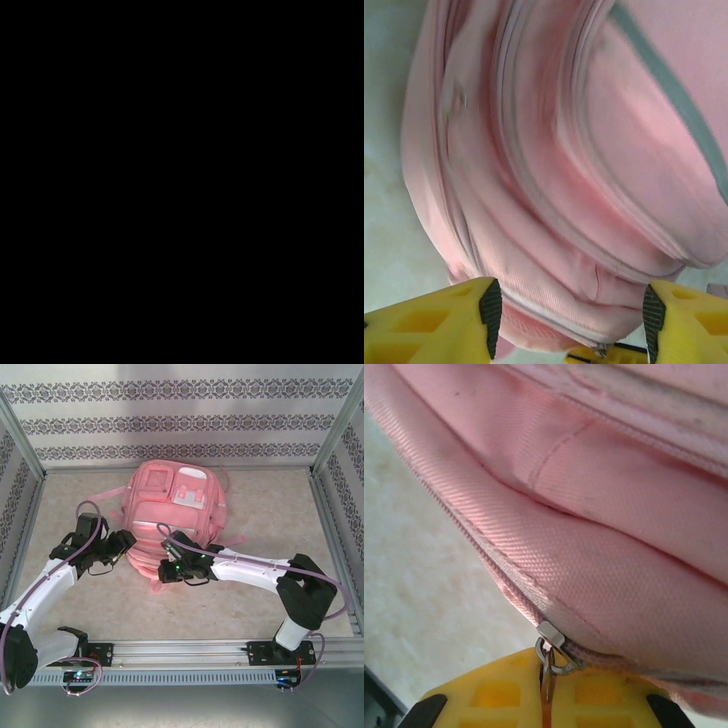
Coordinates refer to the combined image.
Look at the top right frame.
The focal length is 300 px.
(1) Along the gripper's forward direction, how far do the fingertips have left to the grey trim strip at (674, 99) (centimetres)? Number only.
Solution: 9.4
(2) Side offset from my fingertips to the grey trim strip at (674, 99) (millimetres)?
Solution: 54 right
